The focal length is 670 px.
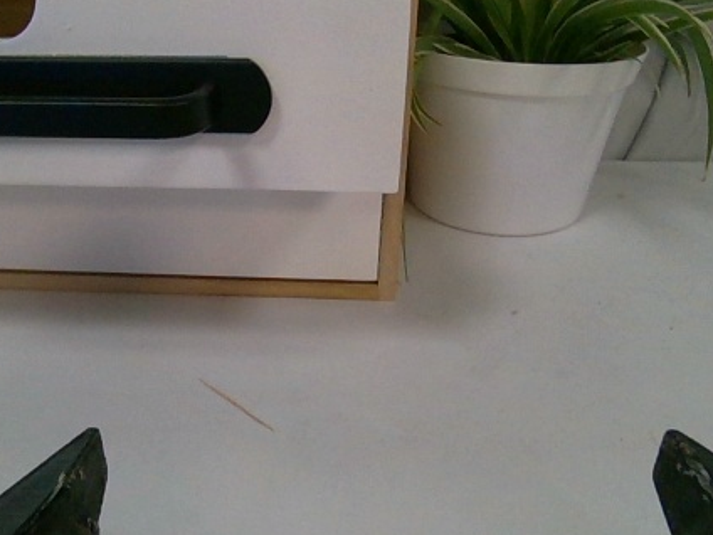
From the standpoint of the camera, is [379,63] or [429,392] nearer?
[379,63]

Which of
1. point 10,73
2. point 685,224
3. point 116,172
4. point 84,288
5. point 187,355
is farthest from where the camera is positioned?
point 685,224

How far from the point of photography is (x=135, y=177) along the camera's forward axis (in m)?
0.286

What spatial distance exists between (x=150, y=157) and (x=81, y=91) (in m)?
0.037

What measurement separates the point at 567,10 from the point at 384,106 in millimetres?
221

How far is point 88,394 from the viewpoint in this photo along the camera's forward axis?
344 mm

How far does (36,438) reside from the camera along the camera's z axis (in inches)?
12.36

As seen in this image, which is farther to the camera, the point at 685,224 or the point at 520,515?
the point at 685,224

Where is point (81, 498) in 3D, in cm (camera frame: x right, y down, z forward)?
(-3.7, 3.1, 8.6)

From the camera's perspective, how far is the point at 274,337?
393 mm

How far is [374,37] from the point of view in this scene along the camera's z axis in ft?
0.859

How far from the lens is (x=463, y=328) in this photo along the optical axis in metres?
0.408

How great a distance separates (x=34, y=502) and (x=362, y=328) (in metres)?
0.330

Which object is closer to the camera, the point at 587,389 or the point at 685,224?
the point at 587,389

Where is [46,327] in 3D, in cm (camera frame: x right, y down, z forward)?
(-18.9, 3.6, 39.5)

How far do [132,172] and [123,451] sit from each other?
13.1 centimetres

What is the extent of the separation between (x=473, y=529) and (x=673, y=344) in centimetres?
19.6

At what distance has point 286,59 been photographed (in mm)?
265

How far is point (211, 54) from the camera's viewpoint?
0.265m

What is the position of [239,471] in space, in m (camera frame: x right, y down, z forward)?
(-0.053, 0.093, 0.299)

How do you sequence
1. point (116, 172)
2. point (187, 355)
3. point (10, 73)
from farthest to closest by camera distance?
1. point (187, 355)
2. point (116, 172)
3. point (10, 73)

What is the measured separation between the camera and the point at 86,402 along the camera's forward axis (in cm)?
33.7

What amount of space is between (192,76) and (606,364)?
26.8cm
